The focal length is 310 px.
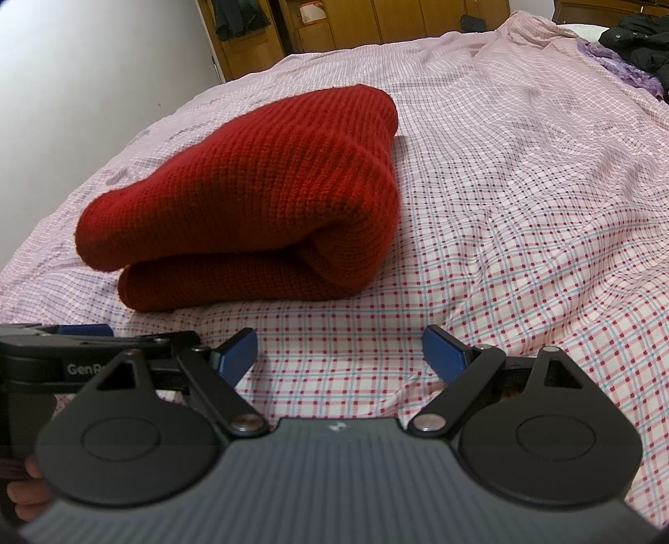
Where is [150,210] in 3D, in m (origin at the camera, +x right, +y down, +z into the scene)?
(-0.093, -0.027, 0.130)

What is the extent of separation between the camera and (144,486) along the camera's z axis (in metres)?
0.034

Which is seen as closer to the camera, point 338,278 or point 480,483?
point 480,483

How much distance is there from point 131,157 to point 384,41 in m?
2.349

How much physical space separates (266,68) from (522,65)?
3.118m

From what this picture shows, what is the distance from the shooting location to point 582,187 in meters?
0.141

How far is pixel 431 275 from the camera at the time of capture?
14.9 cm

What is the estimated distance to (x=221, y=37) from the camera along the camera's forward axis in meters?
2.423

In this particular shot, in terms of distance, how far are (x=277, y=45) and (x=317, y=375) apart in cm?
338.4

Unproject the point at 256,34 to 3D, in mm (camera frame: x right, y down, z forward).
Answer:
(-878, -2398, 2498)

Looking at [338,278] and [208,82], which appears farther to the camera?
[208,82]

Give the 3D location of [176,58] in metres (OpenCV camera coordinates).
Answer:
(-1.624, -2.041, 2.250)

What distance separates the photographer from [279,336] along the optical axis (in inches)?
5.92

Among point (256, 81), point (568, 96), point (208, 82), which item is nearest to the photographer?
point (568, 96)

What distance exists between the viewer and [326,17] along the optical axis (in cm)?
205.7

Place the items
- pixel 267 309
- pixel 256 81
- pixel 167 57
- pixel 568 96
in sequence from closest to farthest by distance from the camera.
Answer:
pixel 267 309 < pixel 568 96 < pixel 256 81 < pixel 167 57

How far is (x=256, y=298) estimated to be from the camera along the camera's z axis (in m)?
0.162

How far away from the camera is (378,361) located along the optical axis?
13.3 cm

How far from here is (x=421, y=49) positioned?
0.852 m

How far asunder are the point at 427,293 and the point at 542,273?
5.8 cm

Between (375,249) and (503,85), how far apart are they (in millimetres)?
354

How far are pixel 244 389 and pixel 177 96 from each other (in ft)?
10.382
